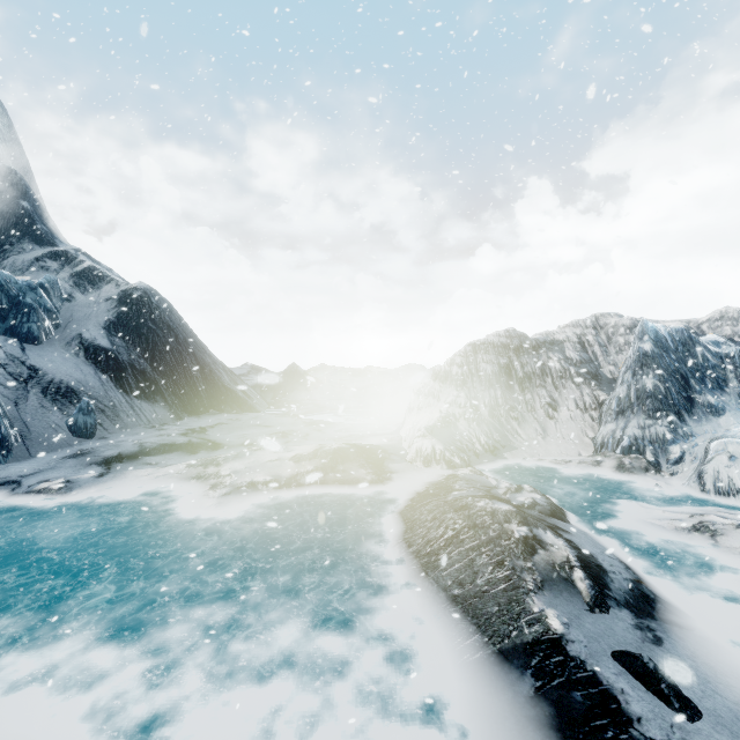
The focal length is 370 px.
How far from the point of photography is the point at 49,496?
1165 cm

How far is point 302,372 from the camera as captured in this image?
1683 inches

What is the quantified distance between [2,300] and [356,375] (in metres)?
49.4

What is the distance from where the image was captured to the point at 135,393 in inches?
926

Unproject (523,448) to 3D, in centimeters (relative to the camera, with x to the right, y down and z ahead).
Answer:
(600, 306, 1449)

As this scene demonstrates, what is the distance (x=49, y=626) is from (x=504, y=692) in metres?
7.08

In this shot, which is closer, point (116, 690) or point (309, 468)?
point (116, 690)

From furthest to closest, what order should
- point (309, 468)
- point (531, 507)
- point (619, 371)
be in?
point (619, 371) → point (309, 468) → point (531, 507)

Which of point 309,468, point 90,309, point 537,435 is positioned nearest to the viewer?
point 309,468

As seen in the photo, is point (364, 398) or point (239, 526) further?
point (364, 398)

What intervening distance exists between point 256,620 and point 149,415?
66.5ft

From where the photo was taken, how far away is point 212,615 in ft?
20.1

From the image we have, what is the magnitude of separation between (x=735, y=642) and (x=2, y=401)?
25.8 meters

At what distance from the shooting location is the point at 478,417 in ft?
51.4

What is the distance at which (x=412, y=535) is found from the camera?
7.86m

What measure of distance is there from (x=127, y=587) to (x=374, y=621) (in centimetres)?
483

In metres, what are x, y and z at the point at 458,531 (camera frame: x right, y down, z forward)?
(1.71, 3.11, 7.14)

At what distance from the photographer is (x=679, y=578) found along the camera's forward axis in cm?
661

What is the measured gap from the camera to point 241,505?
10.4 meters

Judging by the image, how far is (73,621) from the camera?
20.2 ft

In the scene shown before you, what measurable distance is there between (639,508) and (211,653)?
32.1 feet

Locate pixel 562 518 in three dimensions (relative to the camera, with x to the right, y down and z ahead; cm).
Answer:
(434, 335, 834)

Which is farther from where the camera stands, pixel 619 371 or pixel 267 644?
pixel 619 371
